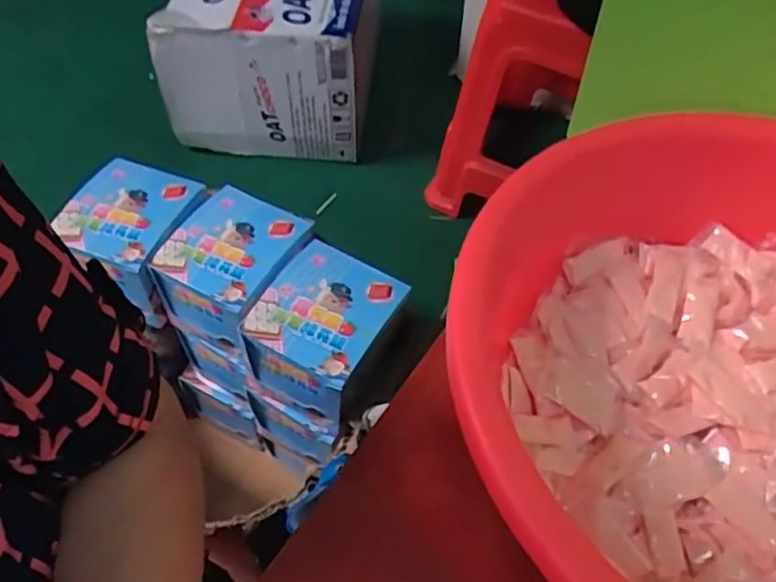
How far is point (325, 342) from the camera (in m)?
0.743
